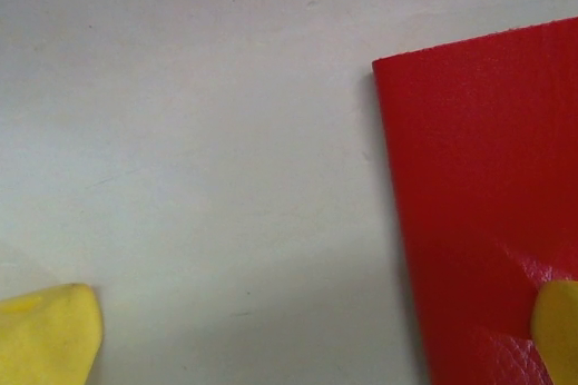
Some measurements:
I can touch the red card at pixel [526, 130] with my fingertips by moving 4.5 cm to the right, 3.3 cm up and 1.7 cm forward.
